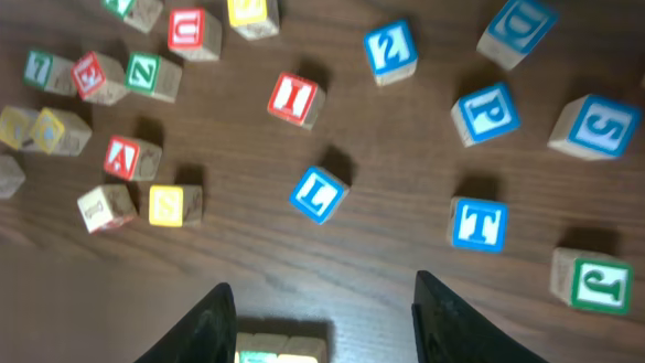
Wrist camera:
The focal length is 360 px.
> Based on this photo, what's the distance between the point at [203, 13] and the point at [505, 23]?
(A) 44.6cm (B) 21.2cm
B
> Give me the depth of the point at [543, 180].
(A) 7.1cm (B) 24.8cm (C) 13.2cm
B
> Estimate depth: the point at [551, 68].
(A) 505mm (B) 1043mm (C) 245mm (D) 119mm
C
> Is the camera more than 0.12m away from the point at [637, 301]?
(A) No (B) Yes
B
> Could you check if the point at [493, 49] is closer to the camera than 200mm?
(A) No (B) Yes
A
